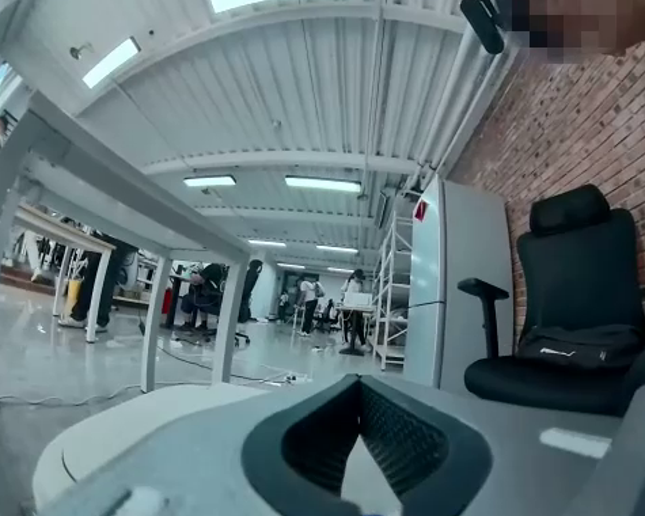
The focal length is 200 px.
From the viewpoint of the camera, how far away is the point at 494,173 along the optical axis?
4.106 ft

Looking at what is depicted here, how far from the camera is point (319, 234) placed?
4.781 m

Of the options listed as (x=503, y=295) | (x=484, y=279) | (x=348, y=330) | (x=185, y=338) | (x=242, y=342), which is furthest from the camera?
(x=348, y=330)

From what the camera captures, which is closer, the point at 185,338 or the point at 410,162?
the point at 185,338

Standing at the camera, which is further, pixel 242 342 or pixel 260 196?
pixel 260 196

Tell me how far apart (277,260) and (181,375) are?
405.5cm

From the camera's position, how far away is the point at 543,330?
1.225ft

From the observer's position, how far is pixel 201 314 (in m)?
2.749

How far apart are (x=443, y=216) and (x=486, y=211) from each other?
1.151 ft

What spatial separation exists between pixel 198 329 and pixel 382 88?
3703 mm

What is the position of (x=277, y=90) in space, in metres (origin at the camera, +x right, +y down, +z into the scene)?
(-0.573, -1.935, 2.054)

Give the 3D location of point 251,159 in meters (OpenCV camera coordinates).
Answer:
(-1.129, -1.541, 3.081)

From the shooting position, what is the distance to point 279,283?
4.964 m

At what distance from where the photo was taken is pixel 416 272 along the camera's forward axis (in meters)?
1.342

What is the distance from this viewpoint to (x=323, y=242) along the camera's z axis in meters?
4.823

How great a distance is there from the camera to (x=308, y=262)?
493.1 cm

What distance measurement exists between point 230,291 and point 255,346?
209.4cm

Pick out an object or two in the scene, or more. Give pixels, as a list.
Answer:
- pale lid [121, 429]
